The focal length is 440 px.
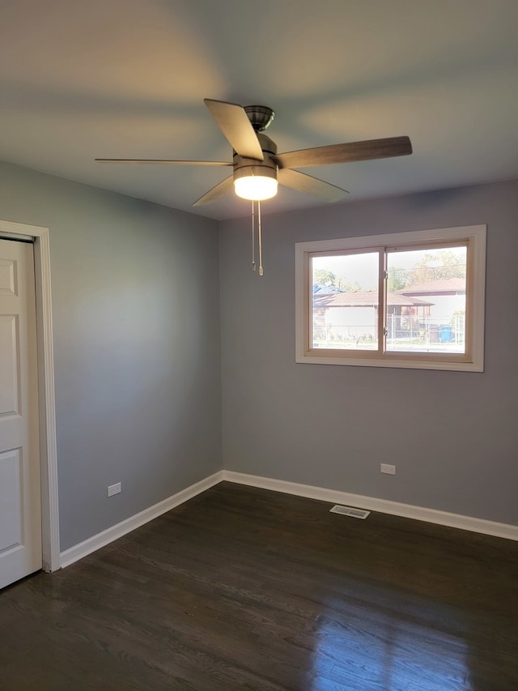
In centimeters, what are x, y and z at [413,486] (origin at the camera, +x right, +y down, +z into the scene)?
(125, 114, 358)

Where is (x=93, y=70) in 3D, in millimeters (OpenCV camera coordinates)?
(-615, -1023, 1645)

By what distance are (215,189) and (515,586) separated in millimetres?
2876

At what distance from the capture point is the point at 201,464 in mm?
4238

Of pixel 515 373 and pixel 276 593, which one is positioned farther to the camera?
pixel 515 373

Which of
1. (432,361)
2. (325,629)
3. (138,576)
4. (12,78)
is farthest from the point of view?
(432,361)

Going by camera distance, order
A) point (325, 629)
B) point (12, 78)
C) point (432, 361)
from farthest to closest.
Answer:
point (432, 361), point (325, 629), point (12, 78)

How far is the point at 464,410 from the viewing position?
11.0 ft

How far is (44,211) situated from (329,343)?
2450 mm

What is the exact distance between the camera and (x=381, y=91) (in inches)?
71.9

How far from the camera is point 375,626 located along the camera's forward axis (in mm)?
2336

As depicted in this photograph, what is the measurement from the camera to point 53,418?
2834 mm

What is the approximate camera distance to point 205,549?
314cm

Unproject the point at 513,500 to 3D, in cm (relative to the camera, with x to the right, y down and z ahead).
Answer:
(185, 112, 321)

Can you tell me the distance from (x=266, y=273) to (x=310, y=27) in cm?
274

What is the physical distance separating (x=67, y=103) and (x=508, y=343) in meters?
3.08

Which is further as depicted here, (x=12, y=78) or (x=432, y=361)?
(x=432, y=361)

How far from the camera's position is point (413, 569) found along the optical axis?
286 cm

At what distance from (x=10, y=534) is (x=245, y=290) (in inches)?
106

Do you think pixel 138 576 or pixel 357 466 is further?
pixel 357 466

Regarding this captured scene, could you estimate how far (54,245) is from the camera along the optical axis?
284 cm

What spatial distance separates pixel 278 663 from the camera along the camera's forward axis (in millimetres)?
2078

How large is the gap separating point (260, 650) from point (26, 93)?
272 cm
